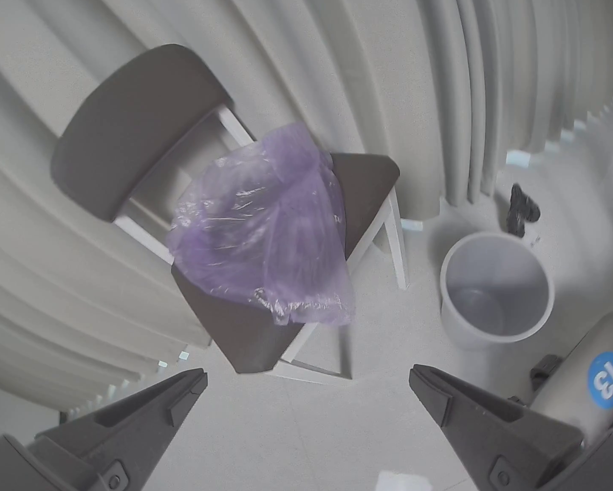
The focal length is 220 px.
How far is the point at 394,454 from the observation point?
0.387m

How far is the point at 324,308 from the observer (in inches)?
8.77

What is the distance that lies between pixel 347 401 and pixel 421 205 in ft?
2.149

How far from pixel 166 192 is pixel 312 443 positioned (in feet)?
2.582

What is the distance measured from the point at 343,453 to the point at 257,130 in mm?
857

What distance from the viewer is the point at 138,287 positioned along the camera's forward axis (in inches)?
22.08

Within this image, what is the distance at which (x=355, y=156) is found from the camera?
0.380 metres

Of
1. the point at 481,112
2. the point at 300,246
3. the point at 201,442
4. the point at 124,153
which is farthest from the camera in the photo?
the point at 201,442

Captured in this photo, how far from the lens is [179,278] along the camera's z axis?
393 millimetres

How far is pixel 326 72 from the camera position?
0.327 m

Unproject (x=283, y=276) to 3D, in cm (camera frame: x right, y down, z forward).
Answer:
(-2.5, 3.3, 23.4)

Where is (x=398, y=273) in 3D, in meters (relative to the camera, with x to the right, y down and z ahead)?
(0.254, 0.074, 0.581)

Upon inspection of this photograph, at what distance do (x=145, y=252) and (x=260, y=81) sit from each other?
0.460m

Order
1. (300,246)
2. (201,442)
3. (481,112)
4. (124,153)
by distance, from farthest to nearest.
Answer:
(201,442), (481,112), (124,153), (300,246)

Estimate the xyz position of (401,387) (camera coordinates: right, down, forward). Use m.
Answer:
(0.253, 0.372, 0.485)

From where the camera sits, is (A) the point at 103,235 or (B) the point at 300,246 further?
(A) the point at 103,235

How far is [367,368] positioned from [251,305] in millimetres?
456

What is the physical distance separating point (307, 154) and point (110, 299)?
0.684 metres

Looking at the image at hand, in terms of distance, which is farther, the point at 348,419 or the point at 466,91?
the point at 348,419

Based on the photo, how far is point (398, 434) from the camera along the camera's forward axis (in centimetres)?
41.6

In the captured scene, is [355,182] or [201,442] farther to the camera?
[201,442]

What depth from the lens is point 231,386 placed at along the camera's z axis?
0.680 meters

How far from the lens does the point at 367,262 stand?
2.456 ft
